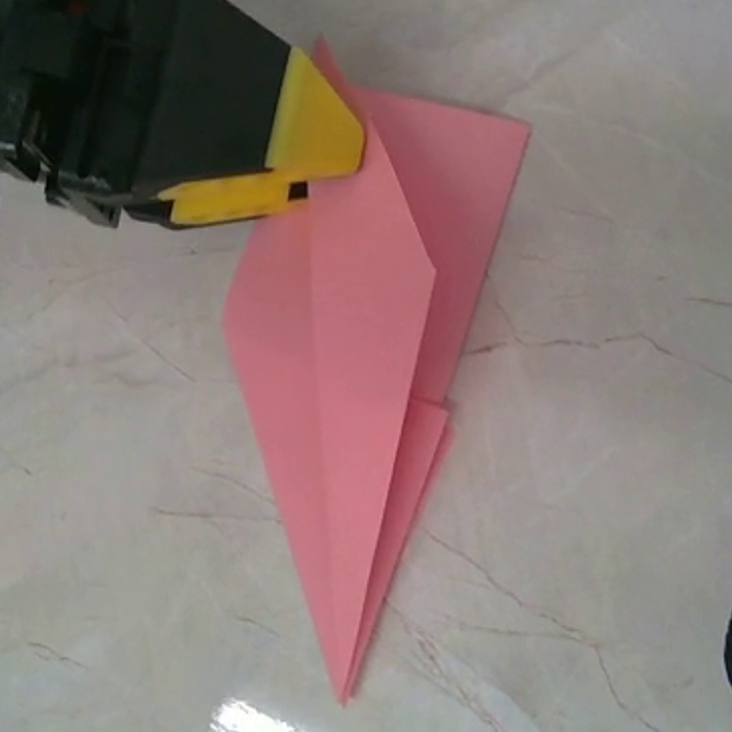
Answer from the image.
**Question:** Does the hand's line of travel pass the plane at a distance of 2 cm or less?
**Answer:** No.

